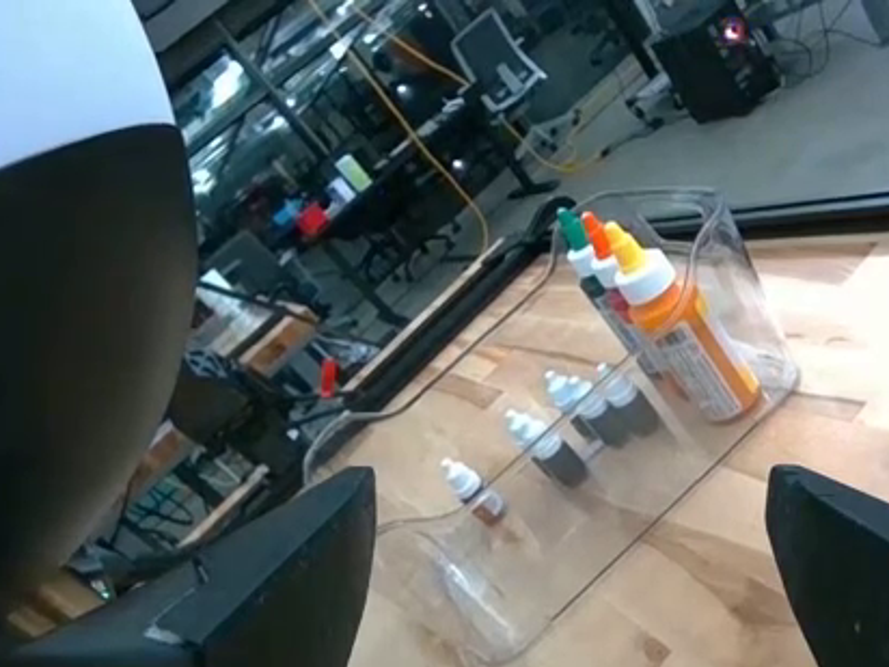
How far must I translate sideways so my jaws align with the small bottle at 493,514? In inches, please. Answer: For the small bottle at 493,514: 1.1 inches to the left.
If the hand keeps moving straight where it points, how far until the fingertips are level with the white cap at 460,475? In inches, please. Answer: 11.4 inches along the approach axis.
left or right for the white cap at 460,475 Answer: Left, judging by the image.
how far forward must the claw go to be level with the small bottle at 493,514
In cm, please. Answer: Close to 23.3 centimetres.
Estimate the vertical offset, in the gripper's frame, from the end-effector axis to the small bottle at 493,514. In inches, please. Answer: The gripper's vertical error to the small bottle at 493,514, expressed in its own frame, is 5.6 inches down.
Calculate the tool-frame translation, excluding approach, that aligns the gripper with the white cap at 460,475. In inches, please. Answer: The in-plane displacement from the gripper axis to the white cap at 460,475 amounts to 1.9 inches to the left and 5.9 inches down.
